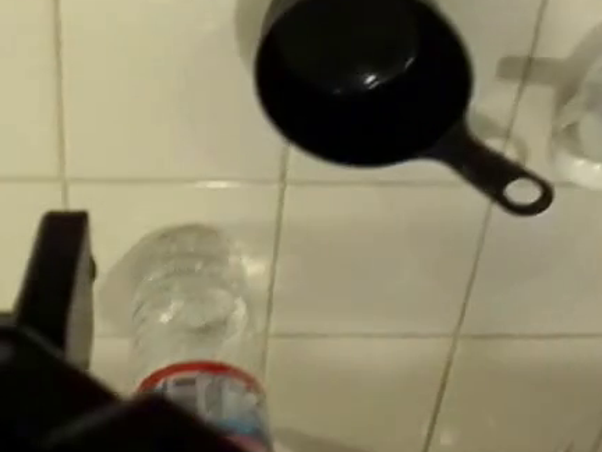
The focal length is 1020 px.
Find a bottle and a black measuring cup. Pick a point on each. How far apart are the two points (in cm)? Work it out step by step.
Bottle: at (194, 348), depth ≈ 57.0 cm
Black measuring cup: at (361, 59), depth ≈ 45.7 cm
Offset in the image plane ≈ 17.1 cm
Depth offset = 57.0 - 45.7 = 11.3 cm
Total distance = √(offset in the image plane² + depth offset²) = √(17.1² + 11.3²) = 20.5 cm
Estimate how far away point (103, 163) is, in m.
0.51
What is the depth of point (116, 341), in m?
0.58
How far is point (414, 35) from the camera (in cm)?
45.0
